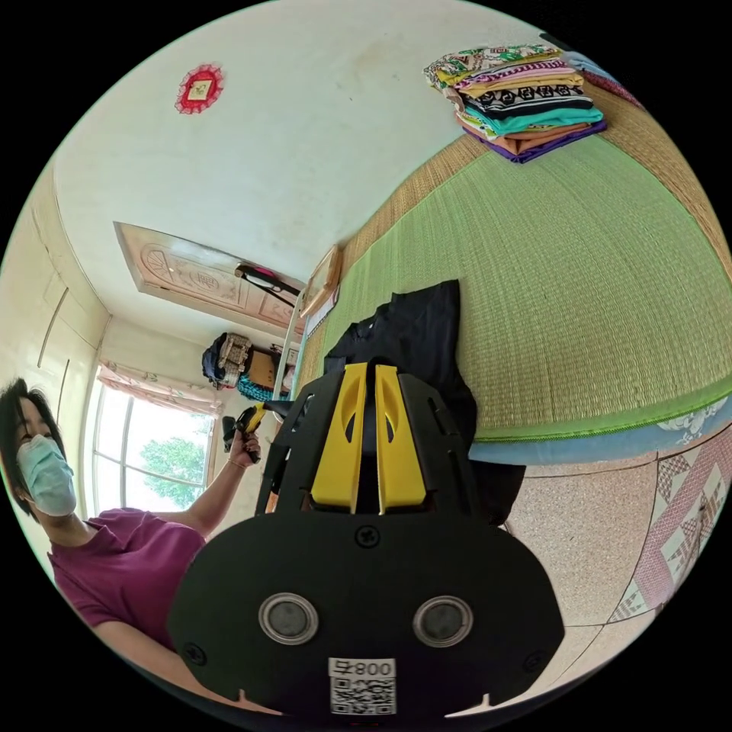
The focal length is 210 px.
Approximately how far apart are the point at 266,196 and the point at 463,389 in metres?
1.35

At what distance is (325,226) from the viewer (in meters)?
1.09

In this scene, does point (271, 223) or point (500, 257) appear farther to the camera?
point (271, 223)

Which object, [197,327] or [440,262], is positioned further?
[197,327]

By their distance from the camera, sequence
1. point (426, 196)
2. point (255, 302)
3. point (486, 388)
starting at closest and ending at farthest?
point (486, 388)
point (426, 196)
point (255, 302)

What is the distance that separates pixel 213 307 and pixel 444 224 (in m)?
2.61

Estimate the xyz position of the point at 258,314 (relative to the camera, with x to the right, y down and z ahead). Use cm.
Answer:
(-131.2, -66.5, 225.1)

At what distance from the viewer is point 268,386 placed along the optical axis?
2.78 metres

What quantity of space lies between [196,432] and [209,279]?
2.46 metres

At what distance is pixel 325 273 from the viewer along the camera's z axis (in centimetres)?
113.3

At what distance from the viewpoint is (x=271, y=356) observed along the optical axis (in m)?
2.86

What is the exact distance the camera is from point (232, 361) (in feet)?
7.70

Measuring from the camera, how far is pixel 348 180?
81.0 cm

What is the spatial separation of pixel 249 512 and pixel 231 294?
10.447 ft

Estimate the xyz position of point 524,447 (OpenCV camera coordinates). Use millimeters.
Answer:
(227, 112, 255)

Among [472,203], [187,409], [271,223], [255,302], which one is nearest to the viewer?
[472,203]

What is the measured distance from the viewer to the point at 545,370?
24.9 cm

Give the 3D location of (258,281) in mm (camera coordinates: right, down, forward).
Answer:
(-893, -718, 1492)

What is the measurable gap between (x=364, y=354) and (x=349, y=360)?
0.284ft

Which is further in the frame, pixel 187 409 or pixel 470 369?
pixel 187 409

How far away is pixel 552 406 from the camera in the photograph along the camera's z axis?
8.93 inches

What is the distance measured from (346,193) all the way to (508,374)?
1.15 m

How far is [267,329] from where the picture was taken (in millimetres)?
2438
